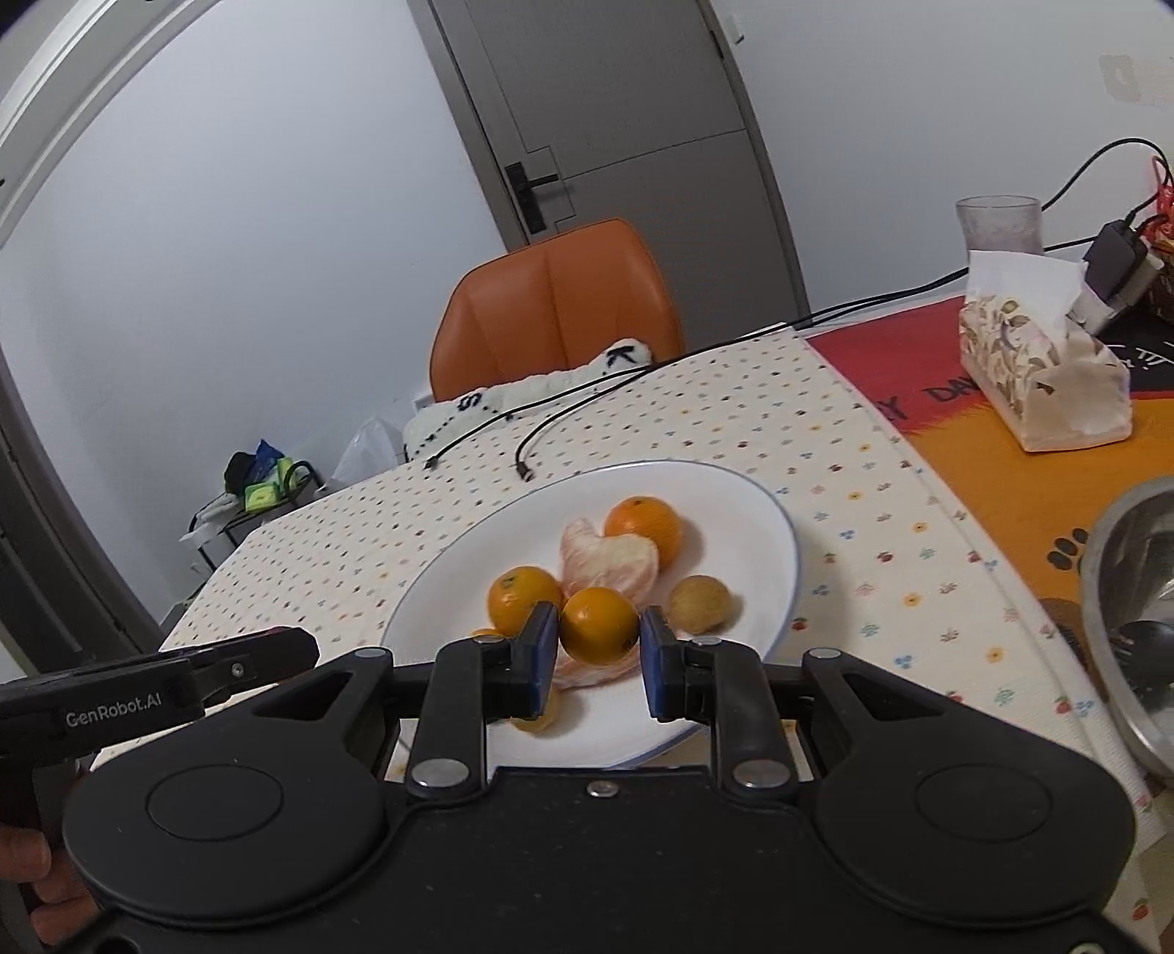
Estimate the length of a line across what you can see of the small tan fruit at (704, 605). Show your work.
Real size ≈ 2.9 cm
Opposite edges: (668, 605), (734, 605)
Size in the image = 734 - 668 = 66 px
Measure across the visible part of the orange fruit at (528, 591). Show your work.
Real size ≈ 3.7 cm
Opposite edges: (489, 616), (553, 577)
Size in the image = sqrt((553 - 489)^2 + (616 - 577)^2) = 75 px
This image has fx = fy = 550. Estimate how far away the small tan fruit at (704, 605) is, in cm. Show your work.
Depth = focal length * real size / size in the image = 550 * 2.9 / 66 = 24.2 cm
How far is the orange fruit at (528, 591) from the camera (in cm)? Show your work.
Depth = focal length * real size / size in the image = 550 * 3.7 / 75 = 27.1 cm
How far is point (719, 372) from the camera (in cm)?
50.0
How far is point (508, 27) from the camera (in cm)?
123.3
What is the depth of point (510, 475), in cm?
47.5
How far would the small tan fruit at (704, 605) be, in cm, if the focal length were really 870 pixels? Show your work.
Depth = focal length * real size / size in the image = 870 * 2.9 / 66 = 38.2 cm
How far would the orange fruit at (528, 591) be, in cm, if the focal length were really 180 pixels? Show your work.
Depth = focal length * real size / size in the image = 180 * 3.7 / 75 = 8.9 cm
